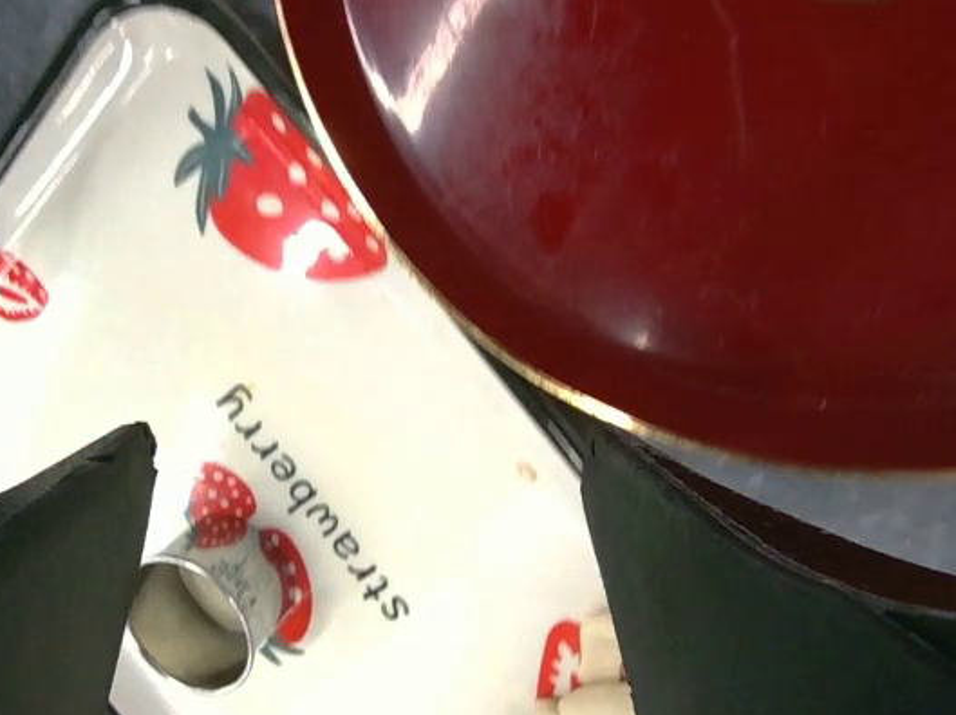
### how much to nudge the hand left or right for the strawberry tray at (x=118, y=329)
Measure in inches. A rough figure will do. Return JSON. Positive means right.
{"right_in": -4}

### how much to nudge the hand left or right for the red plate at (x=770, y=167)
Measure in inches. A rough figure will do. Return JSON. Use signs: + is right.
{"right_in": 4}

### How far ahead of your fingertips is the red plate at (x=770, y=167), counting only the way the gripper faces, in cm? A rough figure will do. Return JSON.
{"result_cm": 8}

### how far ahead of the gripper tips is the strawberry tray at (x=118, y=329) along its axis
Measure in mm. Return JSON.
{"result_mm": 121}

